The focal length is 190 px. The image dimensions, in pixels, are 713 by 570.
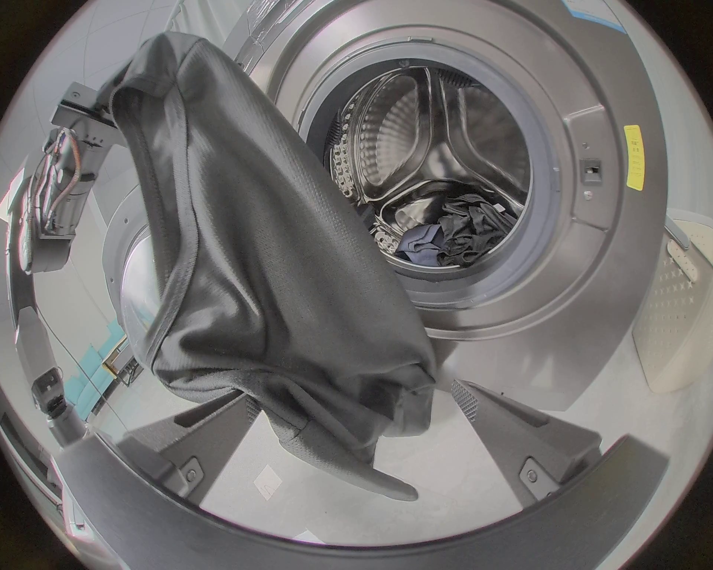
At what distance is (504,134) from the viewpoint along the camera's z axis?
26.6 cm

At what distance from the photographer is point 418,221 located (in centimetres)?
51.3

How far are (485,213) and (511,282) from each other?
0.219 meters

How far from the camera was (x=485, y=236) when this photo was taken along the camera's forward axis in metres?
0.301

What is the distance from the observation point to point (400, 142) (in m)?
0.374

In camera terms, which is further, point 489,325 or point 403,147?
point 403,147

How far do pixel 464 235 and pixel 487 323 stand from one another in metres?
0.178

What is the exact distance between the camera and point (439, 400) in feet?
1.334

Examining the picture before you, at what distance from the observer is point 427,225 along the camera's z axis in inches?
16.42

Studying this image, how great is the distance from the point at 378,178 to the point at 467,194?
0.234 metres

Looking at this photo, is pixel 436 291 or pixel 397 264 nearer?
pixel 436 291

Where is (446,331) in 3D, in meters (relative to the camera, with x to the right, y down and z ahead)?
(0.141, 0.074, 0.284)

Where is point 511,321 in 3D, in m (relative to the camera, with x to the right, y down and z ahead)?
(0.201, 0.048, 0.208)

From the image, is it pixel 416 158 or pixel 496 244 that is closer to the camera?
pixel 496 244

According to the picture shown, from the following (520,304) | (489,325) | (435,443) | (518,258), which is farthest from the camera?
(435,443)

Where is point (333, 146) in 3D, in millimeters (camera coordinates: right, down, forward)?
(-38, -219, 263)

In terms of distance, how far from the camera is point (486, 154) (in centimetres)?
30.5

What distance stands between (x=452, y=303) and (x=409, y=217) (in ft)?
1.185

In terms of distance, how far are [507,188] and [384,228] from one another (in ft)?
1.143

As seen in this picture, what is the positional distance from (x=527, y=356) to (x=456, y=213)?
0.945 feet

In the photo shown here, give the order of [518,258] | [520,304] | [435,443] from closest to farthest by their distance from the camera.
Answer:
[518,258] < [520,304] < [435,443]

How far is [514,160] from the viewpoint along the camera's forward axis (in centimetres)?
28.5

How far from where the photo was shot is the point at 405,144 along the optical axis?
1.227ft
